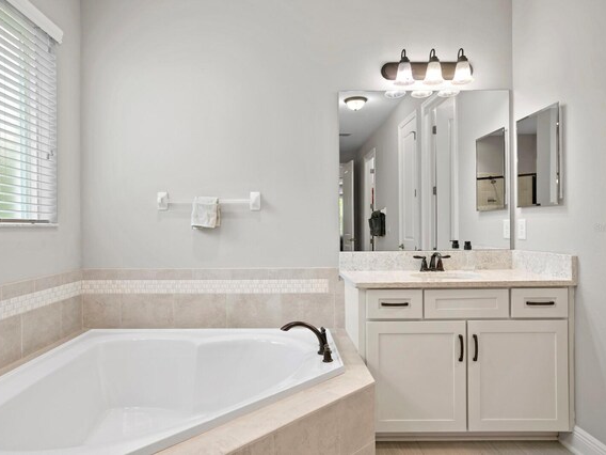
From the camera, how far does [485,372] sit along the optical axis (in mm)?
2142

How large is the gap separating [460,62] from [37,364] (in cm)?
281

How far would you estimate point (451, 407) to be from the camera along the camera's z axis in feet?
7.00

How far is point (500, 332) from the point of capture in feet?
7.05

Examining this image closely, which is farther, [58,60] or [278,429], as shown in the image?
[58,60]

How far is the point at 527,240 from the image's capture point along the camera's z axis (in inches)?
99.7

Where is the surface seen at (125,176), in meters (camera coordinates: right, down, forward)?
(-1.13, -0.32, 2.60)

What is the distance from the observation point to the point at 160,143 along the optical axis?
2.60m

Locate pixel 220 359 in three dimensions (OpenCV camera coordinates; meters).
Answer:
(-0.45, 0.71, 2.23)

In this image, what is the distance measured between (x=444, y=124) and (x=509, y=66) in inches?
22.9

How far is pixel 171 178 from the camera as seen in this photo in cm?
260

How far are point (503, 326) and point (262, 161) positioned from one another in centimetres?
164

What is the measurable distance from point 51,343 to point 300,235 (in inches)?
60.6

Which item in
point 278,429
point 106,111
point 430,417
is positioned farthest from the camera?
point 106,111

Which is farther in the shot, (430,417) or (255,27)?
(255,27)

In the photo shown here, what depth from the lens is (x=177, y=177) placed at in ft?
8.53

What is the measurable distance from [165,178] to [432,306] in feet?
5.75

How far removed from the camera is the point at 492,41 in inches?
106

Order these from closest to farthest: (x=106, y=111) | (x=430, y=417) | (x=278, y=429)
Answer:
(x=278, y=429) → (x=430, y=417) → (x=106, y=111)

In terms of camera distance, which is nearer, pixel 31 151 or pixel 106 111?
pixel 31 151

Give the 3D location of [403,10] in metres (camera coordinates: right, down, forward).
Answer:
(0.64, -1.39, 2.66)

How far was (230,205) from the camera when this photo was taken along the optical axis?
2603 mm

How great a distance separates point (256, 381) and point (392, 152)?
160 centimetres
